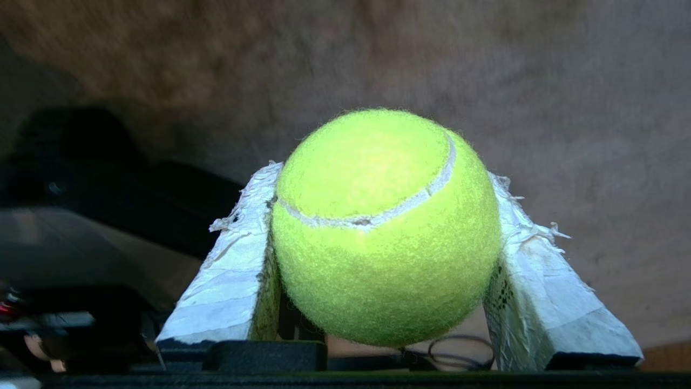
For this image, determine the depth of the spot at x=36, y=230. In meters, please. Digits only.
0.285

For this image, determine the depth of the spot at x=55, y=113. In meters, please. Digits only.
0.413

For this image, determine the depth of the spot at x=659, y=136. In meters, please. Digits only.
0.536

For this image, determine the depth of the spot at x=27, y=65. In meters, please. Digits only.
0.442

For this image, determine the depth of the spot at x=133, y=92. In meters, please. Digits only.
0.464

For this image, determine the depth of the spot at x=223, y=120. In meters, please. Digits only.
0.490

